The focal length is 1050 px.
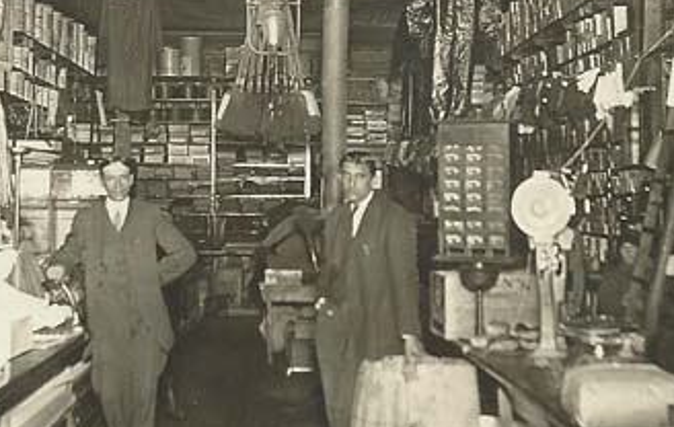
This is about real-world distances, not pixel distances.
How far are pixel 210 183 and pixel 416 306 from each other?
7.40 metres

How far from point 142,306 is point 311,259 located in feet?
9.55

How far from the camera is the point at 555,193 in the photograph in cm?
417

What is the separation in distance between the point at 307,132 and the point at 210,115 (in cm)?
409

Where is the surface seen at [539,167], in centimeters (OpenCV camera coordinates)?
(147, -34, 774)

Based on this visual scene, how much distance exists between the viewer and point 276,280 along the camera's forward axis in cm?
813

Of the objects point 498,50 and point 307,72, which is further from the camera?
point 307,72

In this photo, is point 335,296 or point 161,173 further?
point 161,173

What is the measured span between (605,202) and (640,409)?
4.54 m

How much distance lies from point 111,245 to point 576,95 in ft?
10.5

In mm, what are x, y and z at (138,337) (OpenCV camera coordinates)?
(-941, 590, 4947)

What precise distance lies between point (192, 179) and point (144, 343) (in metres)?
7.02

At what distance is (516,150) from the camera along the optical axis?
21.2ft

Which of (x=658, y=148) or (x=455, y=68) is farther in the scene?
(x=455, y=68)

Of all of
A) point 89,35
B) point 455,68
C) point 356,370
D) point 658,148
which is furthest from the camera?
point 89,35

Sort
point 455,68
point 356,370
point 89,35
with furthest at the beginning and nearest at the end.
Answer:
point 89,35
point 455,68
point 356,370

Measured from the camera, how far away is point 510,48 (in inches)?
351

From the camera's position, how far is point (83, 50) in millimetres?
9925

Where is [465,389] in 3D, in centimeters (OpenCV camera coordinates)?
(46, 63, 377)

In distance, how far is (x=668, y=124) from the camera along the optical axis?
19.2 ft

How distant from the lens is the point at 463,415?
375 cm

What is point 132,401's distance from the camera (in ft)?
16.2

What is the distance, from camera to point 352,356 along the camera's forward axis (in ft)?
15.4
